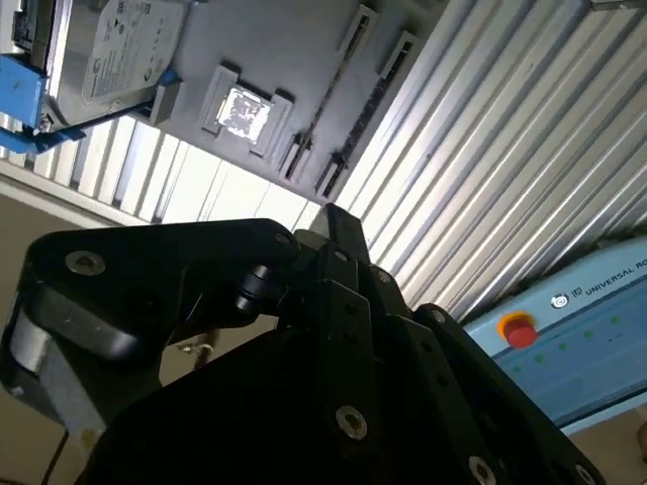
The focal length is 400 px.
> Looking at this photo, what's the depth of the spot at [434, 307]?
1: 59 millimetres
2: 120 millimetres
2
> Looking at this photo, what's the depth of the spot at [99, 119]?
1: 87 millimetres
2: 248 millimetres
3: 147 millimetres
2
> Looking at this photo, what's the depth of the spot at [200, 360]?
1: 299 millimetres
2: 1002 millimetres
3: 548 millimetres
3
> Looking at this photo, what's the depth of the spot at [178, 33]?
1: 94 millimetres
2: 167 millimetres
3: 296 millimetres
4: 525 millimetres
3
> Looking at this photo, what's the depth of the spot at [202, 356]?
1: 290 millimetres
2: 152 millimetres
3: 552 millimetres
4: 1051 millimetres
3
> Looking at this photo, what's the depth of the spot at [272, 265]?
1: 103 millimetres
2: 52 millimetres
1
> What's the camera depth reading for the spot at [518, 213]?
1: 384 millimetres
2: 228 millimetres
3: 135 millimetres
1
